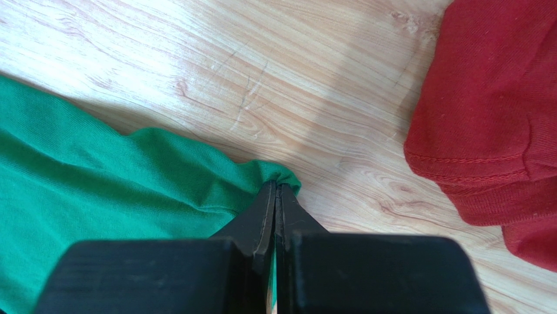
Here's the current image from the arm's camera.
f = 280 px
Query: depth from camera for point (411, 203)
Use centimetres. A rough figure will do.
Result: 15 cm
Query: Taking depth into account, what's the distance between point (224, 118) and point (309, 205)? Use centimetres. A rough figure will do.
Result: 7 cm
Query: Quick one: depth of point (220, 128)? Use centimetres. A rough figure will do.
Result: 14 cm
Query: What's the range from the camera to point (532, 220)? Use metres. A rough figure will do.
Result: 0.12 m
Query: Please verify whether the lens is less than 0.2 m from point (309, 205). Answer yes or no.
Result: Yes
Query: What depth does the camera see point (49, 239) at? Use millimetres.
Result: 166 mm
